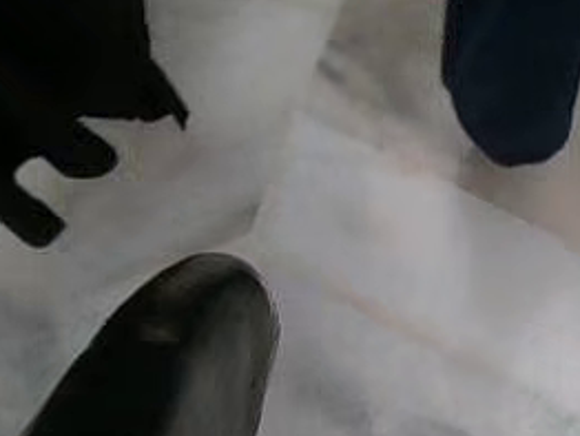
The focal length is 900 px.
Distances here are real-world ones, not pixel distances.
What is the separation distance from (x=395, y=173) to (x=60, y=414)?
2.157 feet

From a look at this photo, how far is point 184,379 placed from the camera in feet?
0.23

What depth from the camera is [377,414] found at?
25.97 inches

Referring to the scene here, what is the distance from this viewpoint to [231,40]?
0.79 m

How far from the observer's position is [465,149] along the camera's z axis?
709 mm

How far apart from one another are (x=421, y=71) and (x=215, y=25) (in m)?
0.19

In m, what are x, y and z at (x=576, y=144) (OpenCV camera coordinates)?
(0.229, -0.058, 0.690)

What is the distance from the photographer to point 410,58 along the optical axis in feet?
2.44

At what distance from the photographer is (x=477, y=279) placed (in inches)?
26.56

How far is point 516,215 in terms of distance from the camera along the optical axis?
2.241 ft

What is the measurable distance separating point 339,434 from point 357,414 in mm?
20

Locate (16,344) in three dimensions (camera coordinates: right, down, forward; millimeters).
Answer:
(-221, 104, 745)

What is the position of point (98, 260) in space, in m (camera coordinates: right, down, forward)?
(-0.156, 0.036, 0.752)

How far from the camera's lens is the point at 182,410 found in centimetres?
7.0

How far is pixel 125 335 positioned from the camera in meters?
0.08

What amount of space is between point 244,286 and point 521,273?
0.60 metres

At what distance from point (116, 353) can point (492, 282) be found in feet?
2.04
